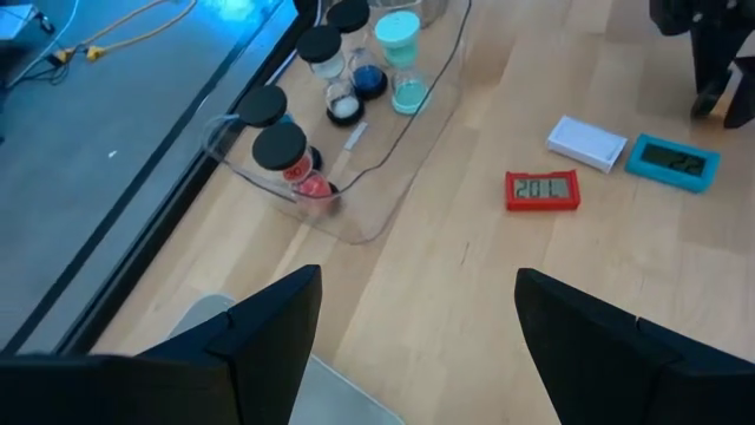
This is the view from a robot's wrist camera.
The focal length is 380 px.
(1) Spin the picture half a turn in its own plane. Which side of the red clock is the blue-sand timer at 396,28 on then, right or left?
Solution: Right
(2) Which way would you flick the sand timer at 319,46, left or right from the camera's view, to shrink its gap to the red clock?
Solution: Right
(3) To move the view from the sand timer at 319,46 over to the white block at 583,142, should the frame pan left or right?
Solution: Right
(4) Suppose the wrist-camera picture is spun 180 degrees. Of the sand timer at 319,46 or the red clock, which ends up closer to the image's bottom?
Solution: The sand timer
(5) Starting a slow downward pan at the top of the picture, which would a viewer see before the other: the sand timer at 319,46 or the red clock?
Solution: The sand timer
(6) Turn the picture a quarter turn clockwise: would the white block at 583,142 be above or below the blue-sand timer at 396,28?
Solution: Below
